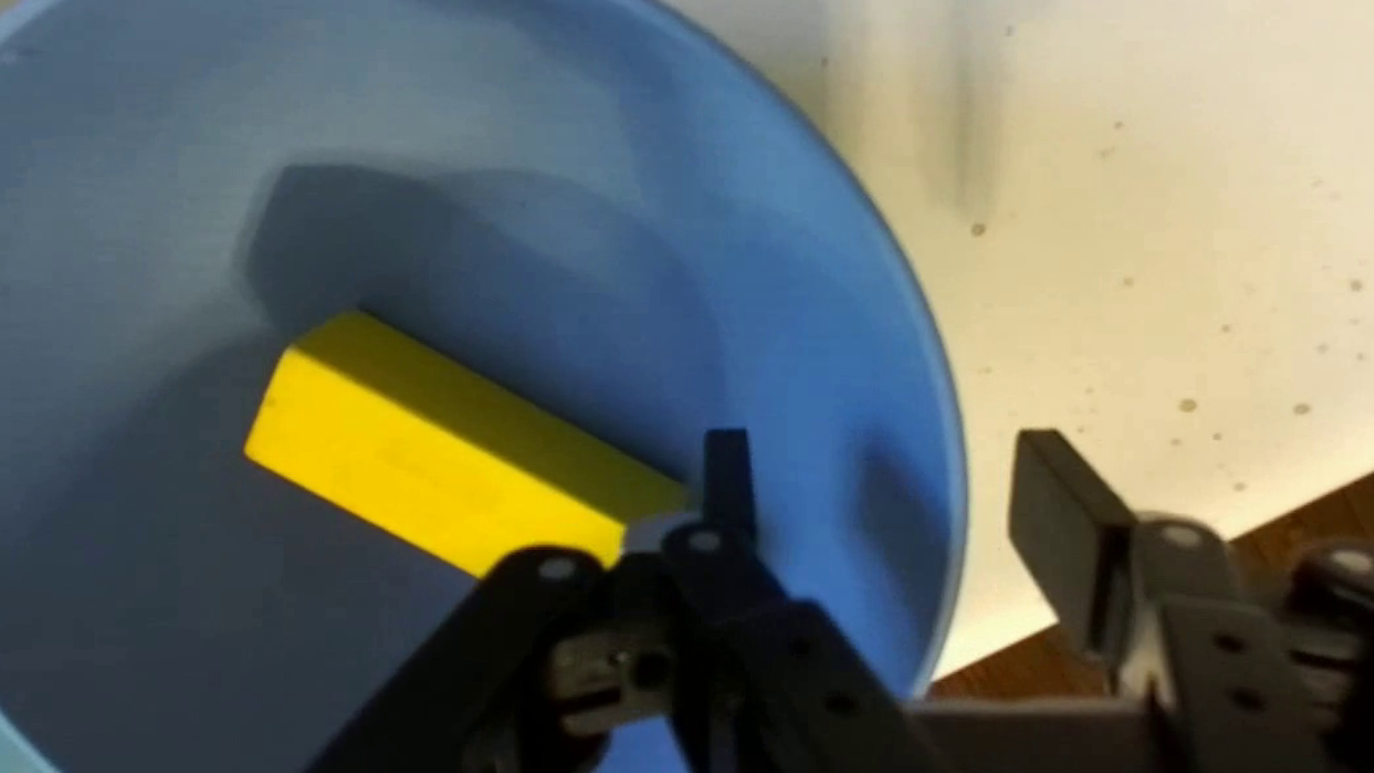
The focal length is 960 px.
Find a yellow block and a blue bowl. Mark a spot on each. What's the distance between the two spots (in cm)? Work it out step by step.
Yellow block: pixel (415, 445), depth ≈ 19.5 cm
Blue bowl: pixel (154, 327), depth ≈ 19.0 cm
Gap in the image plane ≈ 5.5 cm
Depth gap = 19.5 − 19.0 = 0.5 cm
Distance = √(gap in the image plane² + depth gap²) = √(5.5² + 0.5²) = 5.5 cm
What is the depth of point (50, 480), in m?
0.182
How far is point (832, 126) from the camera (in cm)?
19.3
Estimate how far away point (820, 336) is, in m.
0.173
